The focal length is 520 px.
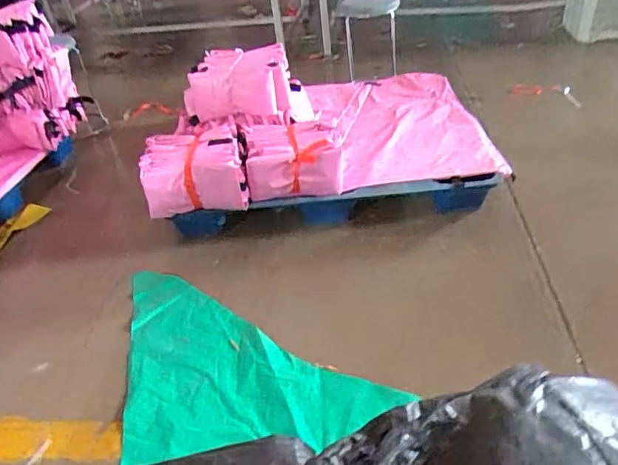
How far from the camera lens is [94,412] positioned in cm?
141.9

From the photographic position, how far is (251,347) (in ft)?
4.668

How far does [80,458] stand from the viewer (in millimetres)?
1203

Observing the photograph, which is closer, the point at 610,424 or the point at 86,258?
the point at 610,424

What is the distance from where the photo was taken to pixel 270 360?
1.384m

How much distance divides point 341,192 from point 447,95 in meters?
0.752

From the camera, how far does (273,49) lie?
6.510 ft

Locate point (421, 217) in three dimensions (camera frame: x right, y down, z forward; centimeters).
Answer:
(38.7, -5.2, 177.1)

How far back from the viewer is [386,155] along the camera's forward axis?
1.817 meters

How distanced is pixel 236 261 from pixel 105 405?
0.640 m

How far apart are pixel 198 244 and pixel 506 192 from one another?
1098 millimetres

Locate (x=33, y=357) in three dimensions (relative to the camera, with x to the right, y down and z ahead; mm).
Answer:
(-815, 368, 1527)

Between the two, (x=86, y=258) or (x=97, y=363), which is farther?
(x=86, y=258)

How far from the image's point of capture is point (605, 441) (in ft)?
1.778

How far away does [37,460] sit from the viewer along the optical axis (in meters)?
1.223

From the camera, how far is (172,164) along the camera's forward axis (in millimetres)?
1759

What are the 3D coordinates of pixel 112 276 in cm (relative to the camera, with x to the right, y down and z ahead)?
(-72.0, 16.1, 189.4)

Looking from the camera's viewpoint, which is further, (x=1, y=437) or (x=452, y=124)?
(x=452, y=124)

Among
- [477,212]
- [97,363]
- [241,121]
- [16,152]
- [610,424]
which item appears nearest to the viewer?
[610,424]

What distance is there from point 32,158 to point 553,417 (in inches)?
90.37

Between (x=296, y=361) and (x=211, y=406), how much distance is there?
245 millimetres

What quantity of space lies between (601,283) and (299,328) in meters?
0.917

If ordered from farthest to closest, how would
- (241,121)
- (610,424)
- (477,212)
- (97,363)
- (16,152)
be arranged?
(16,152) > (241,121) > (477,212) > (97,363) > (610,424)
